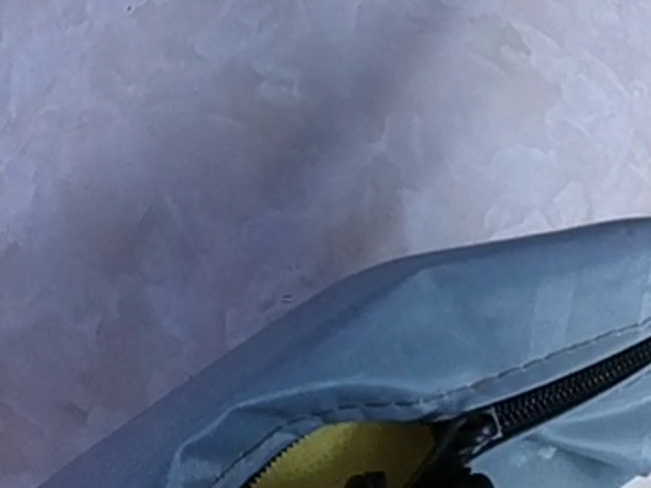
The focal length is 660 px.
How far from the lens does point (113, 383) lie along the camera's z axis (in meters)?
0.190

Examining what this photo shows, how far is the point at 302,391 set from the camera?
8.8 cm

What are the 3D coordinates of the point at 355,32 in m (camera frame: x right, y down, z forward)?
(0.010, -0.072, 0.219)

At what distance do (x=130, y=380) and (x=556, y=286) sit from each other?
0.138m

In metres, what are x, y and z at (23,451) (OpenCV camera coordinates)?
(-0.092, 0.064, 0.182)

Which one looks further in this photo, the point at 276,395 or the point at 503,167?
the point at 503,167

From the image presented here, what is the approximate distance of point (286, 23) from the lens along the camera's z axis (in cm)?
21.6

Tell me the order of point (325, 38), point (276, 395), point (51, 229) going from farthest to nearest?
1. point (325, 38)
2. point (51, 229)
3. point (276, 395)

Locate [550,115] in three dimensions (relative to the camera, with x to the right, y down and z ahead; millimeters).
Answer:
(80, -45, 223)

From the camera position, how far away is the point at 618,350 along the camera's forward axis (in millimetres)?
94

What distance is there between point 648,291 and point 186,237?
14.0 centimetres

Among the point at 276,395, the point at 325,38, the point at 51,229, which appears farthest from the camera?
the point at 325,38

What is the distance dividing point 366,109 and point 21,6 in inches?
4.99

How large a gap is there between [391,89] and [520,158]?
0.050 metres

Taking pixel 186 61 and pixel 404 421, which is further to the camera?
pixel 186 61

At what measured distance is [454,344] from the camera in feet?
0.300

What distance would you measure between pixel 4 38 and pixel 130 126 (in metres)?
0.058

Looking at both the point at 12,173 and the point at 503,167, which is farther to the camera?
the point at 503,167

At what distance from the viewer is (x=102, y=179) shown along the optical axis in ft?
0.655

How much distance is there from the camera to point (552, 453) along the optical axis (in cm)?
9.6

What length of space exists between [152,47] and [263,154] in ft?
0.172

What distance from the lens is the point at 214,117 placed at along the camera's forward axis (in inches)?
8.17

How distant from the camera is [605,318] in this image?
9.3 cm
